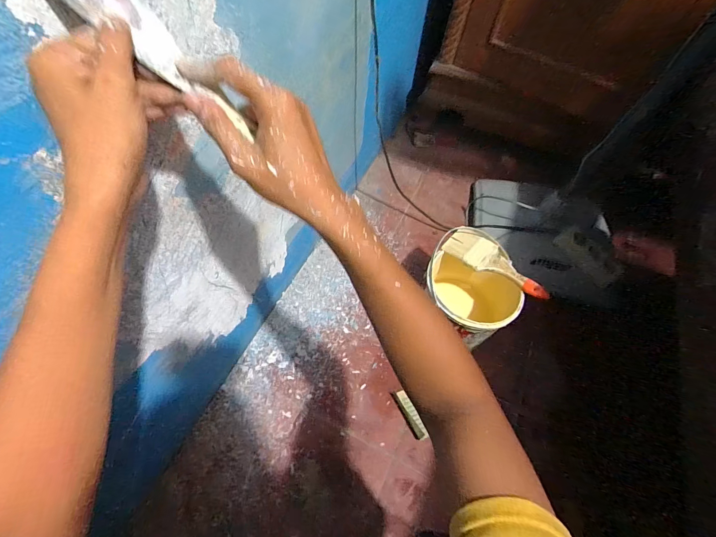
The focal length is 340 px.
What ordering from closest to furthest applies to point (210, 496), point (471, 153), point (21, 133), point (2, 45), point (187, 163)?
point (2, 45), point (21, 133), point (187, 163), point (210, 496), point (471, 153)

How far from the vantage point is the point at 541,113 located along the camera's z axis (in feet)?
3.033

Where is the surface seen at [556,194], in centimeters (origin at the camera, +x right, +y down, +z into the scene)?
(51.6, -19.5, 90.1)

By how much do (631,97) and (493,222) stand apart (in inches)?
14.47

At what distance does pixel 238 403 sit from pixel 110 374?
0.501 metres

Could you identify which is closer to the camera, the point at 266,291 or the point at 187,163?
the point at 187,163

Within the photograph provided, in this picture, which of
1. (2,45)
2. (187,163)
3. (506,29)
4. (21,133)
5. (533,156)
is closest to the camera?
(2,45)

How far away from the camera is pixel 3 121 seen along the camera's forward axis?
8.43 inches

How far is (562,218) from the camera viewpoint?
2.906 ft

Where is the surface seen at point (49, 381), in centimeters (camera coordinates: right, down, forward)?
(-19.1, 6.9, 20.4)

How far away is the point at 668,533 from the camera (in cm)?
46.9

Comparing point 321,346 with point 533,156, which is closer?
point 321,346

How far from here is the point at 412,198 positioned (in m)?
1.012

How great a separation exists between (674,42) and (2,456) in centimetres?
106.0

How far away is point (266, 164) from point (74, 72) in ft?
0.391

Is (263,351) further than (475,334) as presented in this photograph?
Yes

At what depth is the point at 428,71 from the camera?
99.0cm

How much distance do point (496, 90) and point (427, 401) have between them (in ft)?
3.286

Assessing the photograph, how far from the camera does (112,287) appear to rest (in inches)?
8.94

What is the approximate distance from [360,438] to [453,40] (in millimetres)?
1008

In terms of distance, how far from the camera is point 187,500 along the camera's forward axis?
1.979 feet

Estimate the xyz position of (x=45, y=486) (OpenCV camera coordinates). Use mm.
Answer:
(-189, 132, 201)

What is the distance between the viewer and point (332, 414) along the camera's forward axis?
69.7 centimetres
